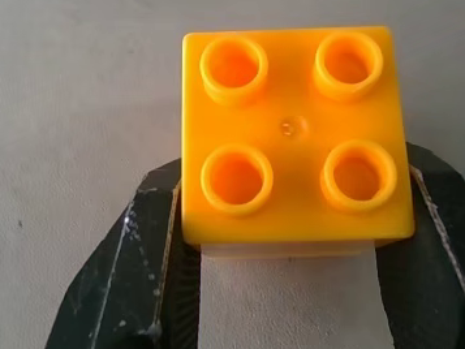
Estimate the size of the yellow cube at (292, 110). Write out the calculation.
Physical size: about 3.5 cm
Edges: (290, 31), (298, 254)
Apparent size = sqrt((298 - 290)^2 + (254 - 31)^2) = 223 px
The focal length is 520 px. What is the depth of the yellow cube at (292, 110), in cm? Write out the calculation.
Distance from the camera = focal length * physical size / apparent size = 520 * 3.5 / 223 = 8.2 cm
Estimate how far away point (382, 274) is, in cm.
10.1
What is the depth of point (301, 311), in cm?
10.1
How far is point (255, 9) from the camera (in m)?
0.13
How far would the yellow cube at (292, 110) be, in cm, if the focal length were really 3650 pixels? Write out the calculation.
Distance from the camera = focal length * physical size / apparent size = 3650 * 3.5 / 223 = 57.3 cm
